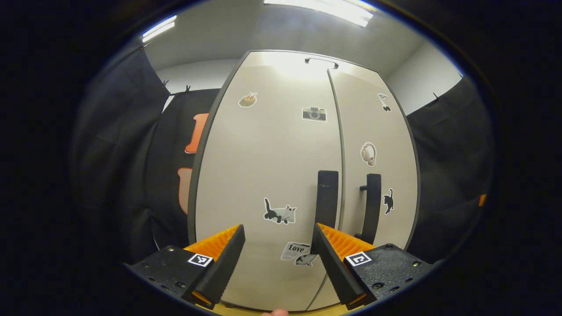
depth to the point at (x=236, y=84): 28.5 cm
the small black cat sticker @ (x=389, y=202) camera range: 19.4 cm
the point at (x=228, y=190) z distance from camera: 20.8 cm
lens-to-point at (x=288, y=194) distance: 20.6 cm
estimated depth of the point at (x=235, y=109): 25.6 cm
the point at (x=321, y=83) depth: 28.7 cm
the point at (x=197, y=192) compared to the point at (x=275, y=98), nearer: the point at (x=197, y=192)
